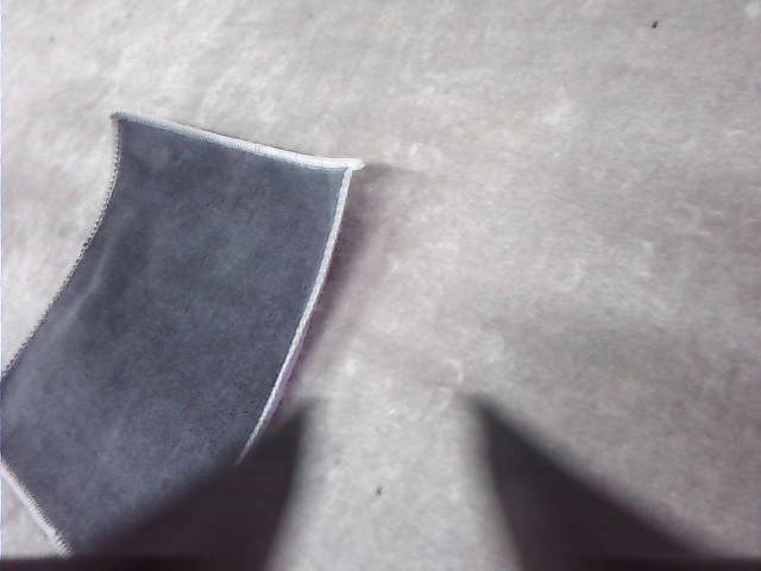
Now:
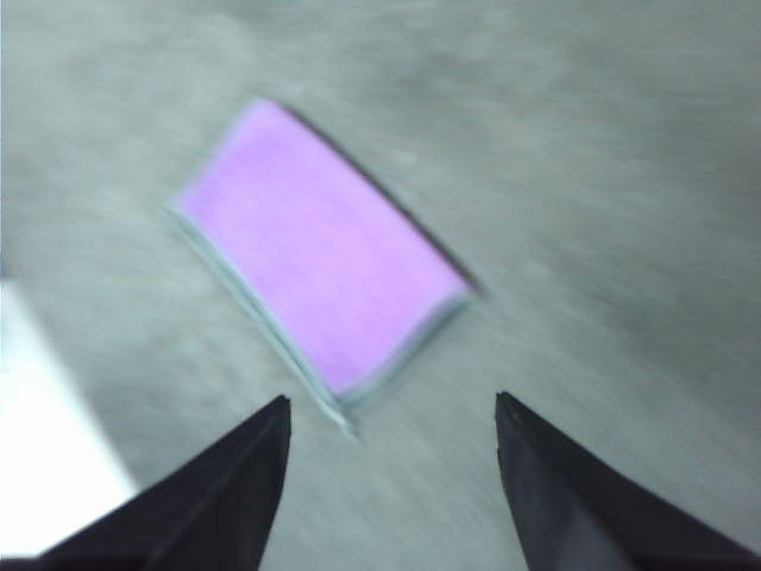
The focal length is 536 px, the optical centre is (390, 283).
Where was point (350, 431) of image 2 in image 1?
out of view
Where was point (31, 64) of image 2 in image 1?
out of view
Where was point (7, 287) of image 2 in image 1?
out of view
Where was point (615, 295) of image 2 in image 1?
[451, 374]
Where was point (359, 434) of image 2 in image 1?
out of view
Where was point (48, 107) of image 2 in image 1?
out of view
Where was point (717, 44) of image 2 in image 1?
[489, 61]
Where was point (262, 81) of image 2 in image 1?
[62, 251]
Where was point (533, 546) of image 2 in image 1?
on the gripper
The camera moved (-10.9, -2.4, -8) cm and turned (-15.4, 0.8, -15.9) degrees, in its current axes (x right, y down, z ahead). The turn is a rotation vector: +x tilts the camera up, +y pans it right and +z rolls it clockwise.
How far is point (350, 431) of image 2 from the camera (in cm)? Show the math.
Match in image 1: out of view, so can't triangulate
Estimated depth ~ 34.1 cm
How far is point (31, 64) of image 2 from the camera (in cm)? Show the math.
Match in image 1: out of view, so can't triangulate
Estimated depth ~ 54.9 cm
